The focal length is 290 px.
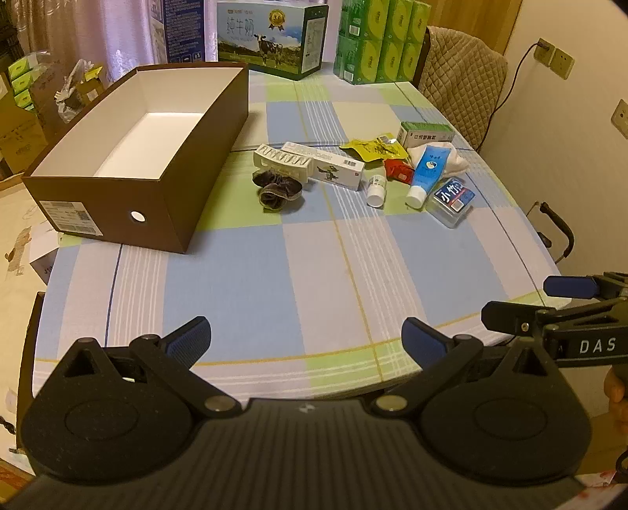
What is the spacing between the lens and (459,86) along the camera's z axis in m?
0.818

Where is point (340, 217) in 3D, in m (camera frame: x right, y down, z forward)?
(0.046, -0.043, 0.397)

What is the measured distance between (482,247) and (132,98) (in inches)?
27.25

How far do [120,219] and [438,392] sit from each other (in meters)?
0.345

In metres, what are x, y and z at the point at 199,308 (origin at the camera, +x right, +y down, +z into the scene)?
(-0.116, 0.065, 0.298)

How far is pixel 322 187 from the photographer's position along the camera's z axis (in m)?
0.429

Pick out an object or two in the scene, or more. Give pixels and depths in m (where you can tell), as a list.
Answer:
- tube [425,172]: 0.431 m
- small bottle [376,190]: 0.401 m
- worktop [314,274]: 0.339 m
- open box [117,172]
- scrunchie [276,192]: 0.358 m
- hair clip [283,163]: 0.394 m

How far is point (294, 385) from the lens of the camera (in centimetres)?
26.2

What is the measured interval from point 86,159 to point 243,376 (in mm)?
427

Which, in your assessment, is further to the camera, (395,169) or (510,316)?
(395,169)

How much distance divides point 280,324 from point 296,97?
51.8cm

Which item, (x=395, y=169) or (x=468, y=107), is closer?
(x=395, y=169)

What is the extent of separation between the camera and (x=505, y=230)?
1.382ft

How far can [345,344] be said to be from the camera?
0.291 m

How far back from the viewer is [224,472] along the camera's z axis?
38 mm

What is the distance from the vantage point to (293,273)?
0.337 metres

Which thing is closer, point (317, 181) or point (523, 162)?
point (317, 181)

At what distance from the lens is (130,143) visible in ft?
1.507
